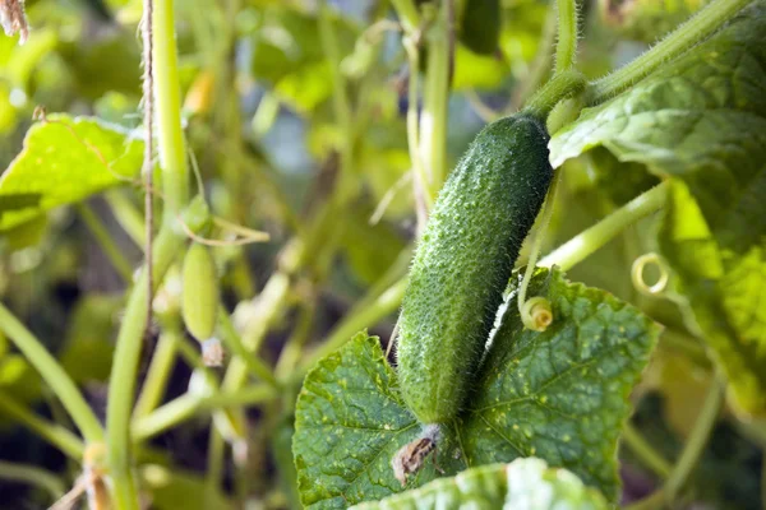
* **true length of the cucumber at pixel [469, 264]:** 0.101 metres
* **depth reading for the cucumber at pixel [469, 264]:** 0.364 metres
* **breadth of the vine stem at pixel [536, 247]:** 0.003 metres
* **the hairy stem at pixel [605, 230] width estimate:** 0.008 metres
